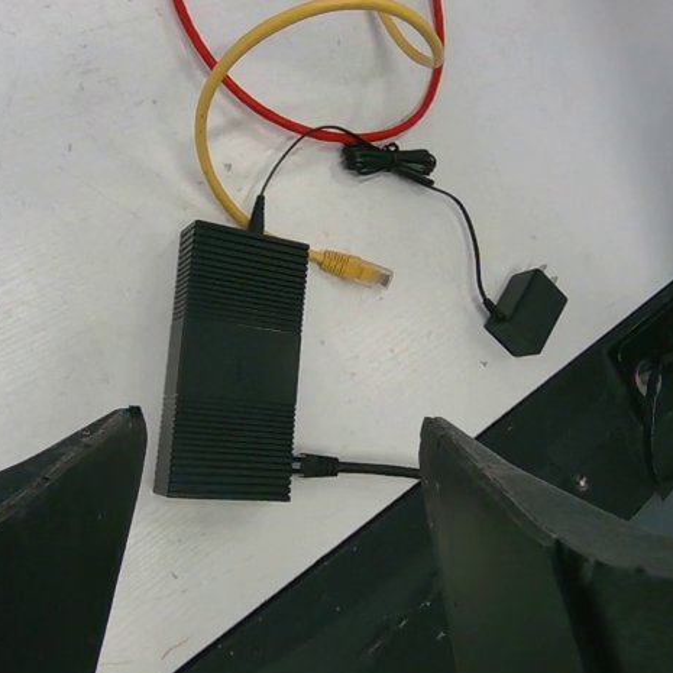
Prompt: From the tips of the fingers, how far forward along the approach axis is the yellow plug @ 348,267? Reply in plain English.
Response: To be level with the yellow plug @ 348,267, the gripper must still advance 7.7 in.

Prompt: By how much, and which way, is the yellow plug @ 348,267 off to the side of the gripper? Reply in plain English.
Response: The left-right offset of the yellow plug @ 348,267 with respect to the end effector is 1.2 in right.

